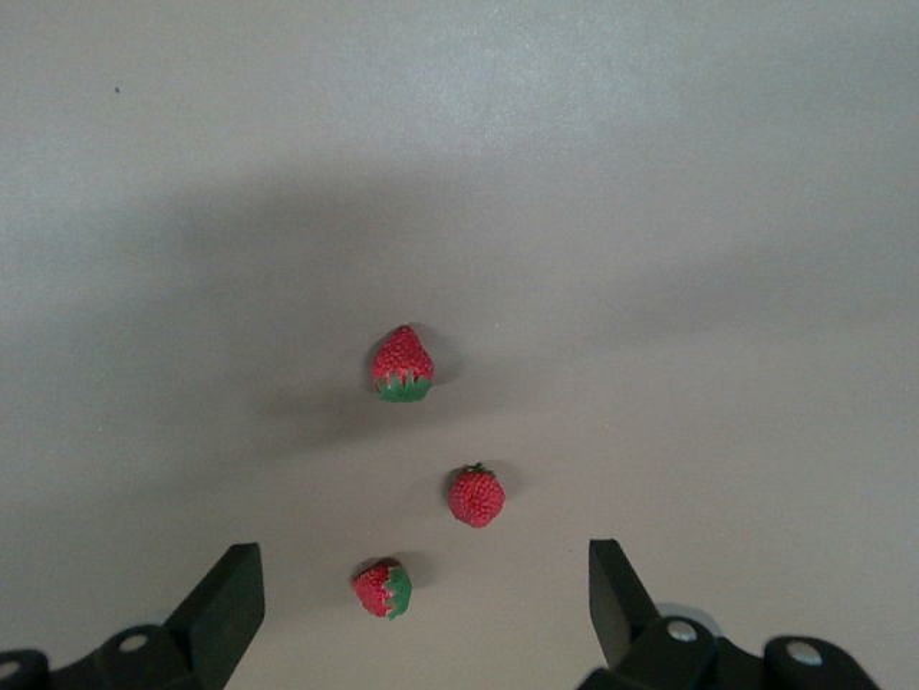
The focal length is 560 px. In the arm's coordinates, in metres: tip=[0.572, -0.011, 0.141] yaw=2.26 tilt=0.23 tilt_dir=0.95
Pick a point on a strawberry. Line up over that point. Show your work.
Strawberry: pixel (404, 367)
Where the gripper would land: (423, 374)
Offset right in the image: about -0.010 m
Offset up in the image: about 0.005 m
Image right, in the arm's axes = (cos(yaw), sin(yaw)) = (cos(2.26), sin(2.26)) = (-0.636, 0.772)
Image up, in the arm's axes = (-sin(yaw), cos(yaw)) = (-0.772, -0.636)
Move = offset right * image right + offset up * image up = -0.010 * (-0.636, 0.772) + 0.005 * (-0.772, -0.636) = (0.003, -0.011) m
Target = tip + move = (0.572, -0.011) + (0.003, -0.011) = (0.575, -0.022) m
Distance to move = sqrt(0.003^2 + (-0.011)^2) = 0.011 m
Lined up before moving (within 0.02 m)? 0.011 < 0.02, so yes
